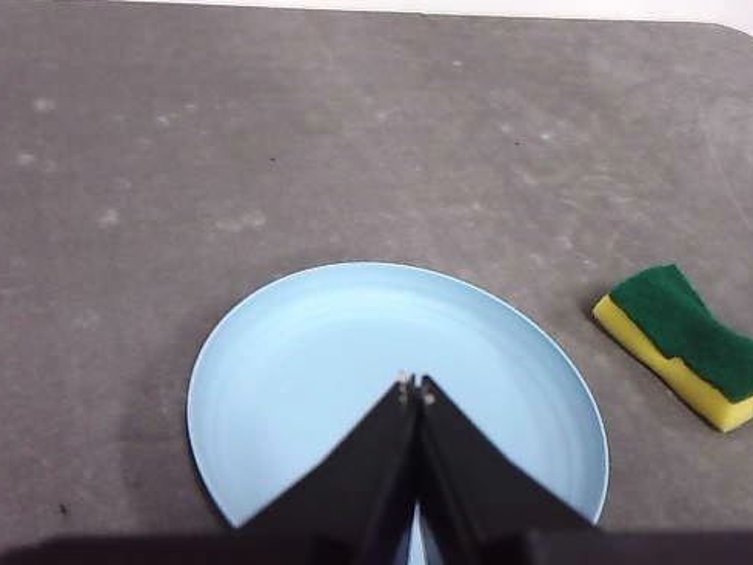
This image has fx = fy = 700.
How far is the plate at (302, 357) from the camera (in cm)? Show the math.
Real size: about 20.1 cm
Edge pixels: (188, 395), (586, 390)
Apparent size = sqrt((586 - 188)^2 + (395 - 390)^2) = 398 px
Distance = focal length * real size / apparent size = 700 * 20.1 / 398 = 35.4 cm
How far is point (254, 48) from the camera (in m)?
0.671
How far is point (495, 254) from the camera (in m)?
0.495
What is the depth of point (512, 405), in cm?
37.8
